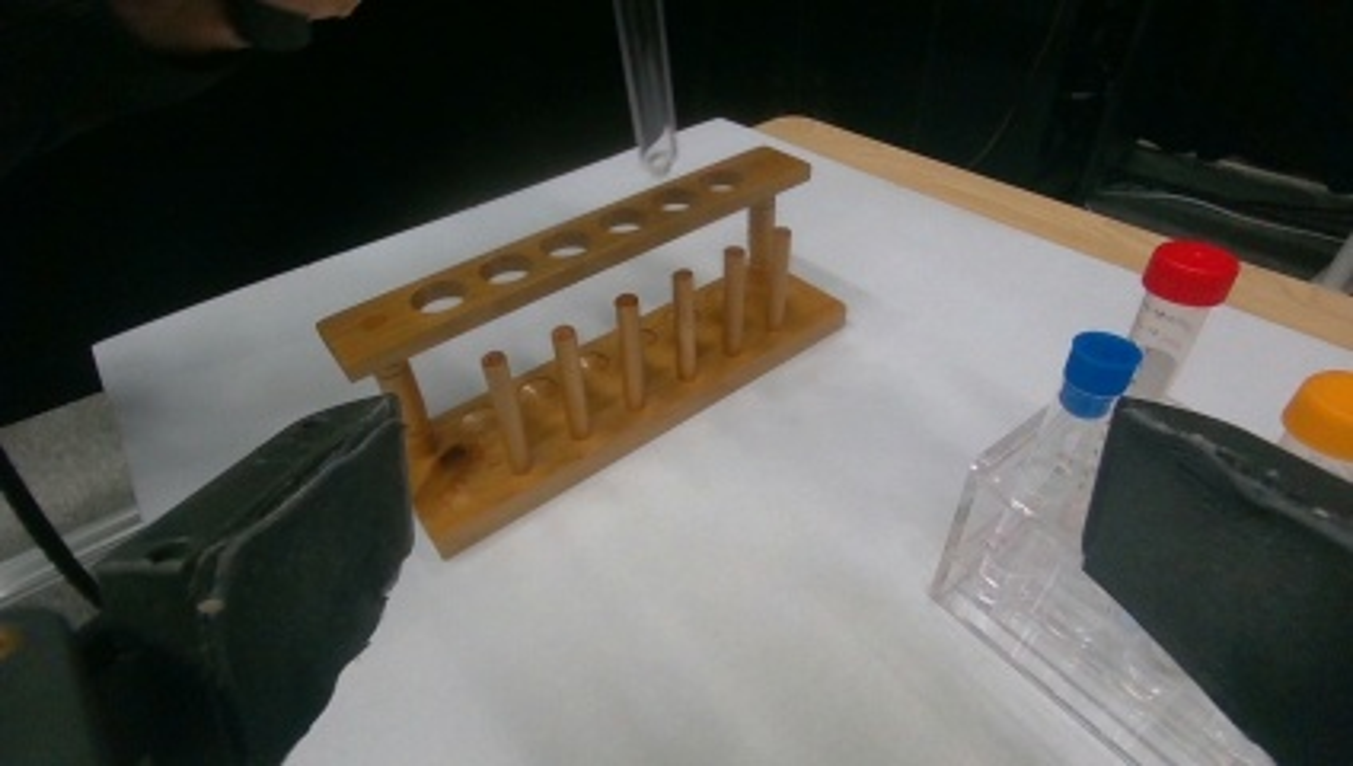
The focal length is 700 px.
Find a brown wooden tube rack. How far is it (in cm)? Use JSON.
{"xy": [623, 387], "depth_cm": 31.6}
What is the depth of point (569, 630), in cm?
25.5
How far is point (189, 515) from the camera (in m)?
0.060
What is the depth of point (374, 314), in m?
0.266
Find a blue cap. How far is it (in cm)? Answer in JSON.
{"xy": [1105, 355], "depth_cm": 17.8}
